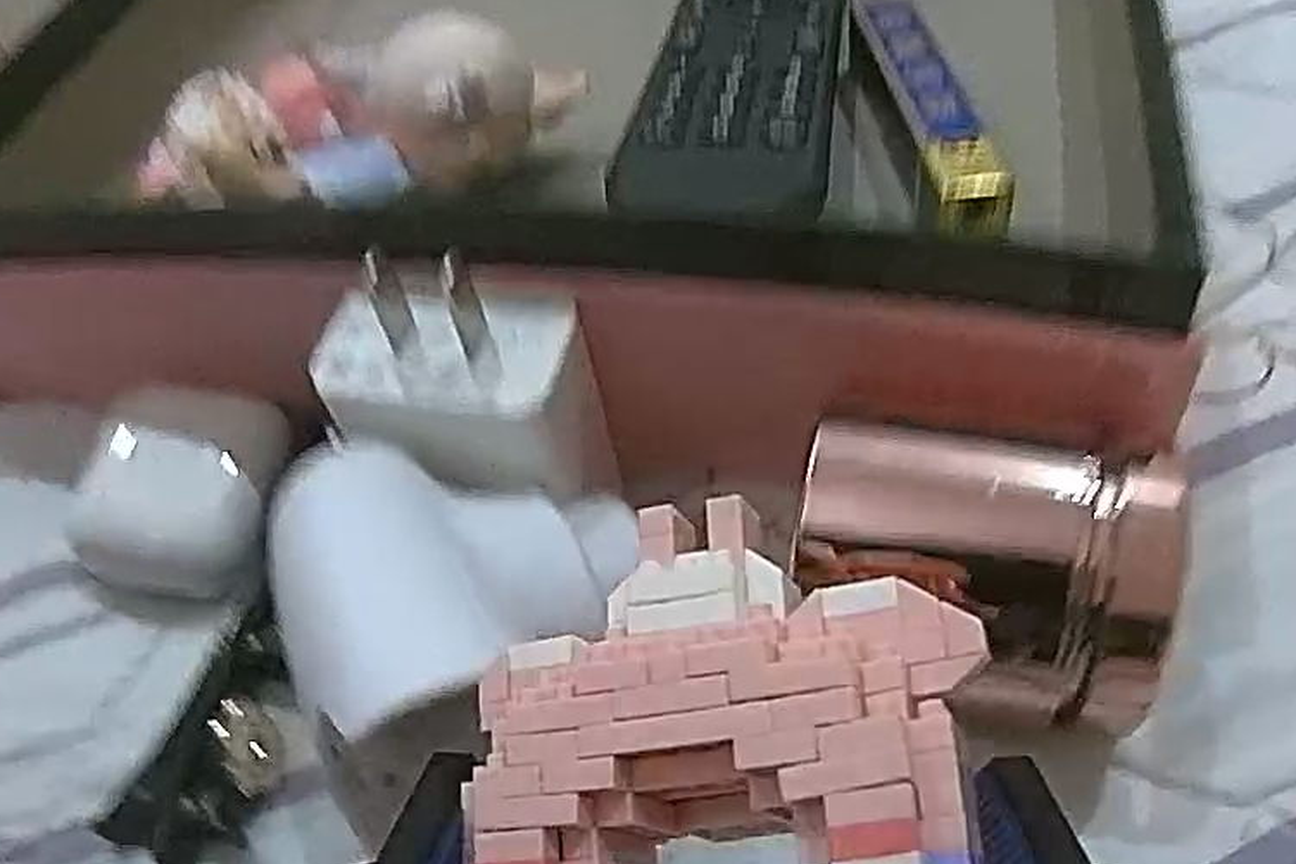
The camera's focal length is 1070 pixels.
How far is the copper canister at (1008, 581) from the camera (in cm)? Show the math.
Real span: about 5.1 cm
Edges: (796, 554), (1177, 603)
Span in pixels = sqrt((1177 - 796)^2 + (603 - 554)^2) = 384 px
Distance from the camera = focal length * real span / span in pixels = 1070 * 5.1 / 384 = 14.2 cm
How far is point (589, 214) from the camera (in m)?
0.15
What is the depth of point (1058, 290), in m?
0.14
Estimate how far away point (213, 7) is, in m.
0.29
